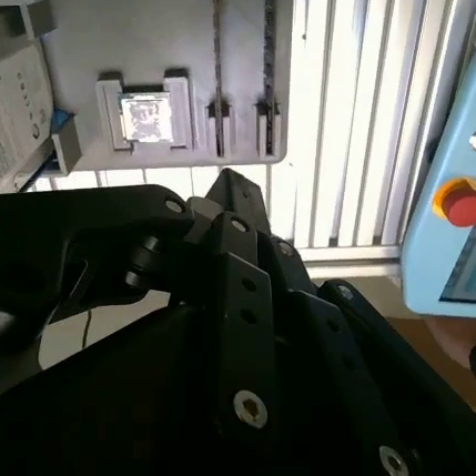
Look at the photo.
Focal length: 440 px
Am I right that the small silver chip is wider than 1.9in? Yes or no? No.
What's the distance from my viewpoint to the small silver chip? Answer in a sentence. From the look of it, the small silver chip is 12.3in from the camera.
